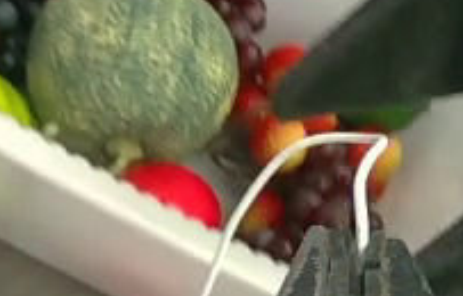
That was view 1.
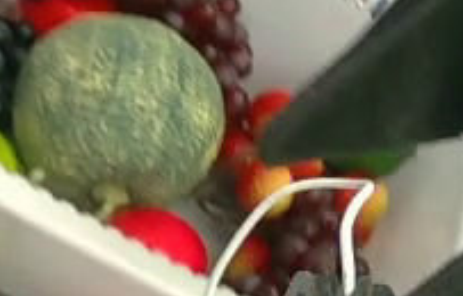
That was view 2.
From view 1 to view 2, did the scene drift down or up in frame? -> down
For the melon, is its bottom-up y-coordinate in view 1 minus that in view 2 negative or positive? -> positive
